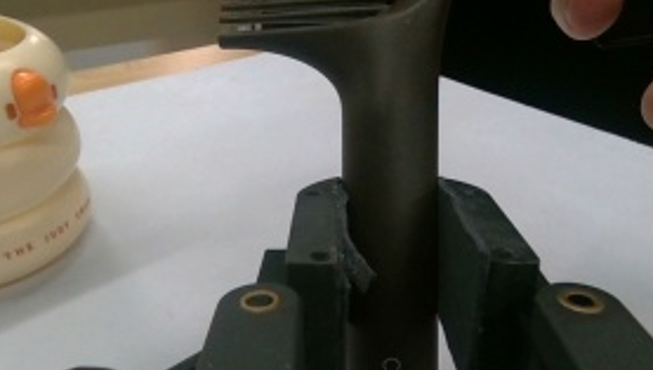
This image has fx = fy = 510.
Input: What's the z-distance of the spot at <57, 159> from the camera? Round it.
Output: 0.23 metres.
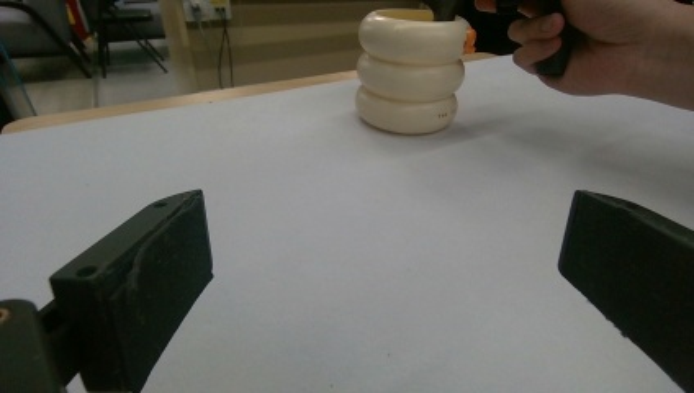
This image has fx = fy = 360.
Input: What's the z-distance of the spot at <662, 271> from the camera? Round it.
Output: 0.07 metres.
